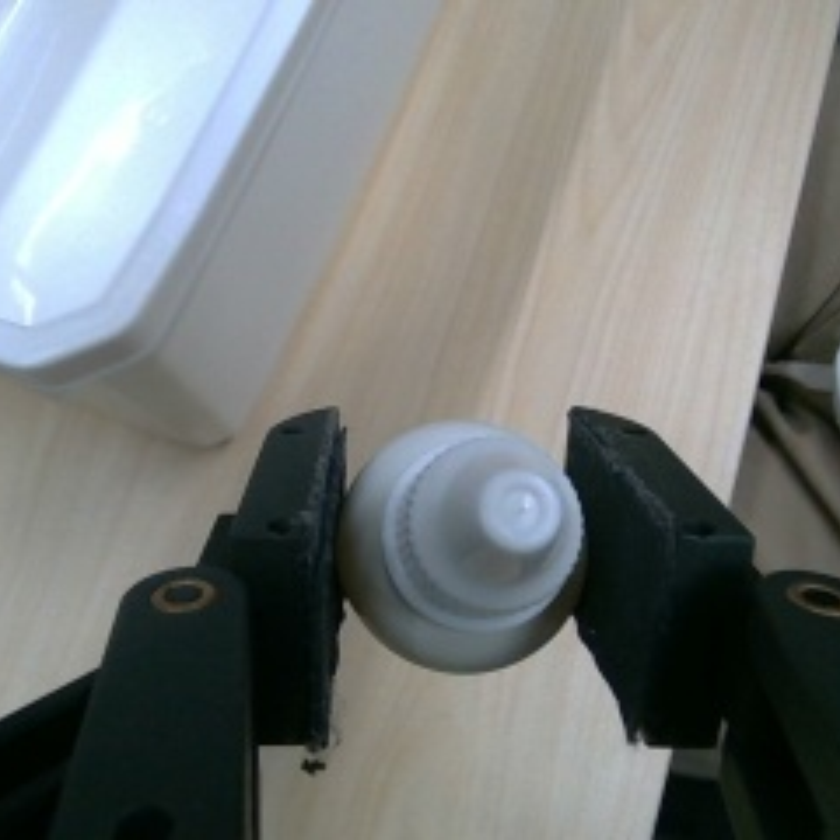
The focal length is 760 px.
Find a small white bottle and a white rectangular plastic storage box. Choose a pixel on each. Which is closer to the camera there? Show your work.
Small white bottle: pixel (463, 523), depth ~ 7.9 cm
White rectangular plastic storage box: pixel (50, 176), depth ~ 28.2 cm
Compare the depths: 7.9 < 28.2
Closer: small white bottle
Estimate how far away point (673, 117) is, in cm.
28.3
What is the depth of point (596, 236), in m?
0.272
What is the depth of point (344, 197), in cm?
26.0
